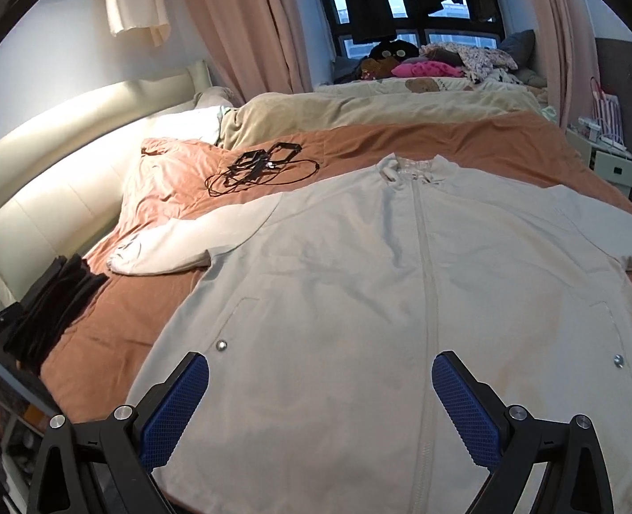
[request] Any idea how far the jacket at (404, 304) is from pixel (511, 110)? Tell me briefly.
[reply] Approximately 100.8 cm.
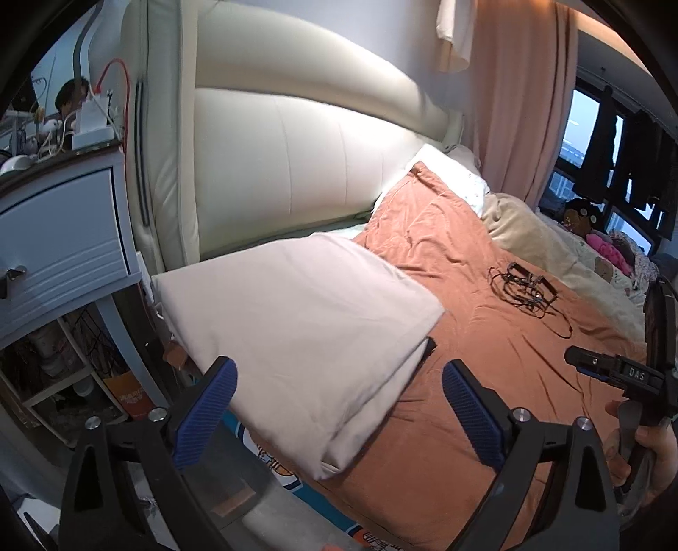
[request] Any idea how far the cream padded headboard at (296, 148) is from pixel (465, 273)? Tell me briefly.
[reply] Approximately 60.0 cm.
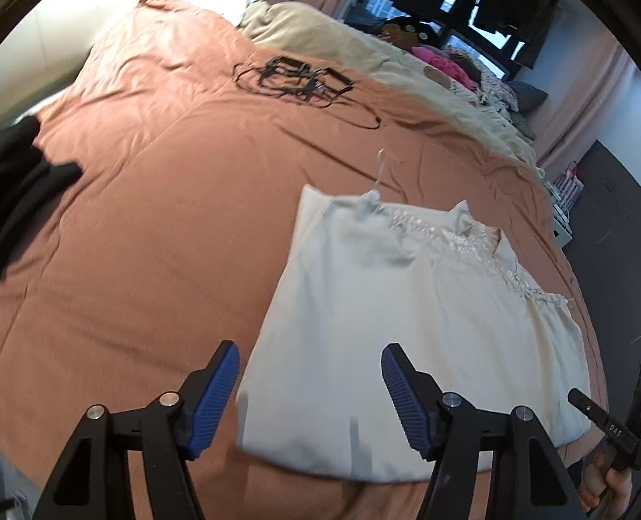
[request] Any idea how far the bed at (156, 244) is from pixel (254, 103)? Tell me briefly.
[reply] Approximately 40.4 cm.
